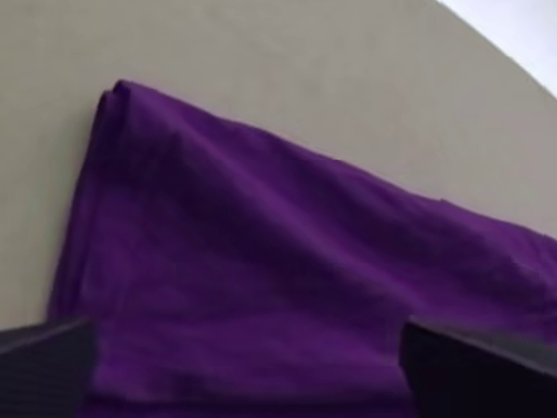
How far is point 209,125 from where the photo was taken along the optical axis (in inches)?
10.73

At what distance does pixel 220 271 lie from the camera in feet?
0.872

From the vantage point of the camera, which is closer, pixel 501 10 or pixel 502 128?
pixel 502 128

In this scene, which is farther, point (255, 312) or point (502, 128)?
point (502, 128)

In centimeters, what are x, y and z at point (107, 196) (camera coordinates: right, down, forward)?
(-7.9, -0.6, 24.8)

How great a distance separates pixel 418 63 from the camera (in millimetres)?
393

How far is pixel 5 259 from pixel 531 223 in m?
0.378

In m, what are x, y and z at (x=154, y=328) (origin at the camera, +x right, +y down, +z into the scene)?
(-0.056, 0.055, 0.245)

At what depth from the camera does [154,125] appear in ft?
0.814

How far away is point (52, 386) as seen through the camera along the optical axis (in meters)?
0.086

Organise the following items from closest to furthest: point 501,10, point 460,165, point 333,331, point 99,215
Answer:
point 99,215
point 333,331
point 460,165
point 501,10

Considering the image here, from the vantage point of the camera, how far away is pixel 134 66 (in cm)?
28.1

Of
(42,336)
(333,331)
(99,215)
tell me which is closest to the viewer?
(42,336)

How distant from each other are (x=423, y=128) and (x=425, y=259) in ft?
0.330

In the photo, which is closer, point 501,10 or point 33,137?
point 33,137

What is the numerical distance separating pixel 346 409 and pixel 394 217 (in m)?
0.112

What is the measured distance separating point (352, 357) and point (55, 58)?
0.219m

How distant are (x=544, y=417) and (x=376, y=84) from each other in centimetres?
32.2

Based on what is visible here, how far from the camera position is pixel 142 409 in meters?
0.238

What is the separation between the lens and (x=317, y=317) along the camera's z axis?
28.5 cm

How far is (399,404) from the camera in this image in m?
0.304

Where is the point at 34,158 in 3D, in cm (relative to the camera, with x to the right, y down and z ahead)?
(-11.5, -2.3, 24.5)

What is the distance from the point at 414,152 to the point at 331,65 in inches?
3.17
